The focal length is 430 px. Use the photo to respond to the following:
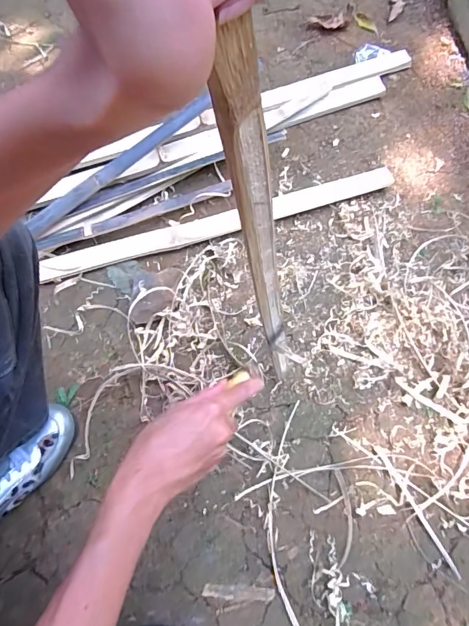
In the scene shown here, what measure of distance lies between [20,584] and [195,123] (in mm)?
766

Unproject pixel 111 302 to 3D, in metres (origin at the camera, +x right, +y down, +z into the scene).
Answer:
(-0.199, -0.021, 0.711)

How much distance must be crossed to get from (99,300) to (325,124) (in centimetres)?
56.1

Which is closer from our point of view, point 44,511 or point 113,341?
point 44,511

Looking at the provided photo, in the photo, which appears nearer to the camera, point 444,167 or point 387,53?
point 444,167

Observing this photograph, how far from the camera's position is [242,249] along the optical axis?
739mm

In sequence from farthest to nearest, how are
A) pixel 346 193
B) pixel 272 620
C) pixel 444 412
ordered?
1. pixel 346 193
2. pixel 444 412
3. pixel 272 620

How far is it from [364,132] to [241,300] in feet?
1.446

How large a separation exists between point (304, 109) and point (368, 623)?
0.837m

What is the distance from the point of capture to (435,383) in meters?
0.649

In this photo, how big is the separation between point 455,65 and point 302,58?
340mm

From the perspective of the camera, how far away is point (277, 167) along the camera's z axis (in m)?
0.800

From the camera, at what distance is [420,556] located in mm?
593

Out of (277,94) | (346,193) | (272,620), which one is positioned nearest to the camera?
(272,620)

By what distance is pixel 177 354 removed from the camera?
0.680 meters

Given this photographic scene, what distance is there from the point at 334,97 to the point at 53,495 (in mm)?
855

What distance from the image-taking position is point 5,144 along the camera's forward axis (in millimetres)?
156

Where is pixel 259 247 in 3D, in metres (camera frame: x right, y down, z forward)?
(0.018, -0.046, 0.289)

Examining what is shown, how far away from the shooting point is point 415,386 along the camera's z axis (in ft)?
2.140

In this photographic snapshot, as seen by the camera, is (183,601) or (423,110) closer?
(183,601)

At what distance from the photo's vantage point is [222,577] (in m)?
0.590

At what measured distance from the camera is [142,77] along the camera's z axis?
11.5 cm

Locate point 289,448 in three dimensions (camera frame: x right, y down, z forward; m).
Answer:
(0.080, 0.188, 0.626)
